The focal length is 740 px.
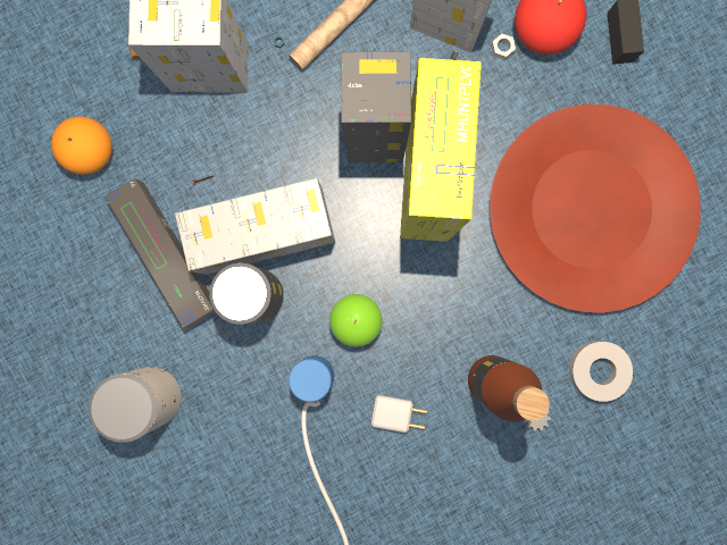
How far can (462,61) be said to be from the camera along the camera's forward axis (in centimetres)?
69.5

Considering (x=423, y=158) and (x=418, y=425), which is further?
(x=418, y=425)

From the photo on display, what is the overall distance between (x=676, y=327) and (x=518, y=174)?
0.269m

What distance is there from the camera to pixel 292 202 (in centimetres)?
82.8

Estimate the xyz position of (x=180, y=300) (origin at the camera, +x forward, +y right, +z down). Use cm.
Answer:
(87.7, -21.8, 3.3)

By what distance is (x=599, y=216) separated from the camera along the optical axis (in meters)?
0.908

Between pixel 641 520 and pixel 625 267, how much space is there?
1.007ft

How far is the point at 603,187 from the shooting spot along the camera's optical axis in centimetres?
91.0

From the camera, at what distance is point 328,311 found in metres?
0.911

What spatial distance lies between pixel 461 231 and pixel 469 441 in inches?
10.13

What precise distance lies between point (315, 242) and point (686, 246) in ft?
1.471

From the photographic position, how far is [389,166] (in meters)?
0.919

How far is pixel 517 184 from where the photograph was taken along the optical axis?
2.968 ft

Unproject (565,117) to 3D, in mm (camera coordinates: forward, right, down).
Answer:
(904, 247, -190)

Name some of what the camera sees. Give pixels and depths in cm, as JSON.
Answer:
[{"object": "can", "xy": [245, 294], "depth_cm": 79.1}, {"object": "box", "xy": [441, 150], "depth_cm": 69.1}, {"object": "plug", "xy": [393, 413], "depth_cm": 89.0}]

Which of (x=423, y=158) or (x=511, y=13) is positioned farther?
(x=511, y=13)

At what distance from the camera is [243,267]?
0.793m

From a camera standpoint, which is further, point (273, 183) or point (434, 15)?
point (273, 183)
